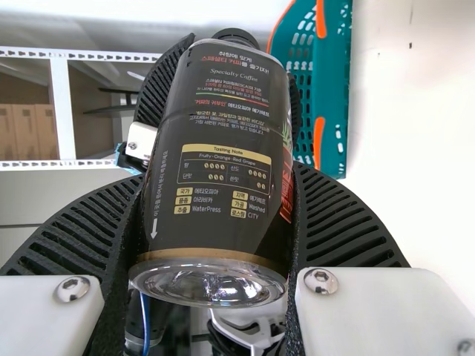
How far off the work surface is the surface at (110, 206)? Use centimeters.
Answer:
About 30.0 centimeters
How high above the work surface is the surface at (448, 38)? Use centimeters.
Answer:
About 0.0 centimeters
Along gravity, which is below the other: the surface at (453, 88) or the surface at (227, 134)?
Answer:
The surface at (453, 88)
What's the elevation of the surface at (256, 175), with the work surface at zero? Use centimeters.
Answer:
About 25.2 centimeters
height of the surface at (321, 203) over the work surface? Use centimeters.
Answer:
About 23.1 centimeters
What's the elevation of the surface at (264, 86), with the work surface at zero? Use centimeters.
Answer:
About 24.3 centimeters
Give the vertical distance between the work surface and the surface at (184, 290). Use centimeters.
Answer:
About 27.8 centimeters
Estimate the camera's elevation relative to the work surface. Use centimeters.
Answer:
About 27.5 centimeters
